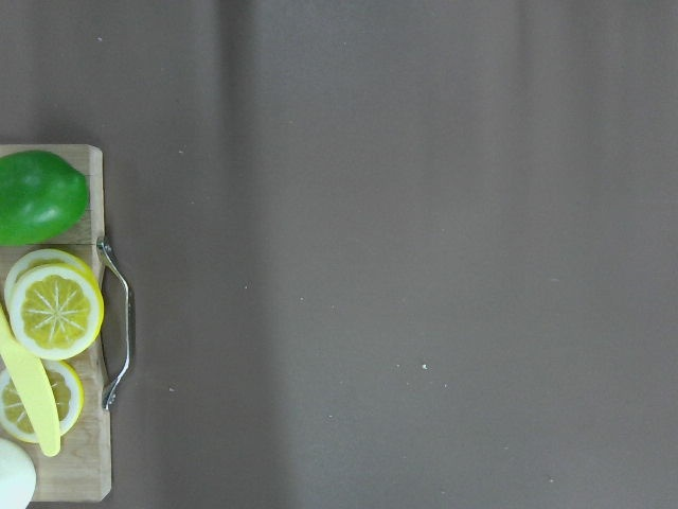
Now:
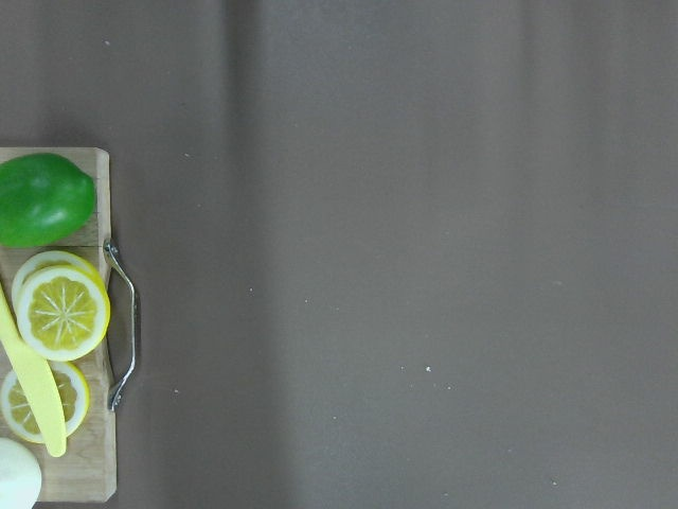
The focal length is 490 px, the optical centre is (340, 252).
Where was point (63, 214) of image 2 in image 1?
[55, 212]
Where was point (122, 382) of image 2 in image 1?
[116, 381]
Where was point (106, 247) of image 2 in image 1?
[99, 245]
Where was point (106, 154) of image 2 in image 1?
[99, 151]
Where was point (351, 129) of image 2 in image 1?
[346, 126]
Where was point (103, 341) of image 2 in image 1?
[97, 340]
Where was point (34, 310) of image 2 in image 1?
[27, 308]
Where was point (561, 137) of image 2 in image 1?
[558, 133]
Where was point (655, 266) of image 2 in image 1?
[652, 263]
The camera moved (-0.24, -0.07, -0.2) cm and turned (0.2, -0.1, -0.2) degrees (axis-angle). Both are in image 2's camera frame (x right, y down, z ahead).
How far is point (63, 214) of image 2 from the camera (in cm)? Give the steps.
Same point in image 1: (55, 212)
Lens distortion: small
With the camera's turn undone = (55, 212) rotated by (-0.2, 0.1, 0.2) degrees = (56, 213)
Disparity in x = 56 - 63 = -7 px, too small to triangulate
Depth ≈ 28.4 cm
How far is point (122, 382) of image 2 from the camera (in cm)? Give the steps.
Same point in image 1: (116, 381)
Lens distortion: small
With the camera's turn undone = (116, 381) rotated by (-0.2, 0.1, 0.2) degrees = (116, 382)
Disparity in x = 116 - 122 = -6 px, too small to triangulate
Depth ≈ 33.3 cm
